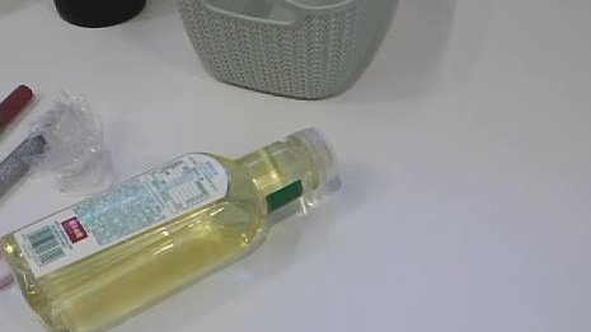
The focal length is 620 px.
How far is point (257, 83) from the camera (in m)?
0.508
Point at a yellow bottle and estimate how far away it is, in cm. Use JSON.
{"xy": [112, 255], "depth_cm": 34.0}
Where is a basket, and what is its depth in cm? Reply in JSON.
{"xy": [292, 28], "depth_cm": 44.7}
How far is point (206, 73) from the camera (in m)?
0.530
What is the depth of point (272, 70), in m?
0.490
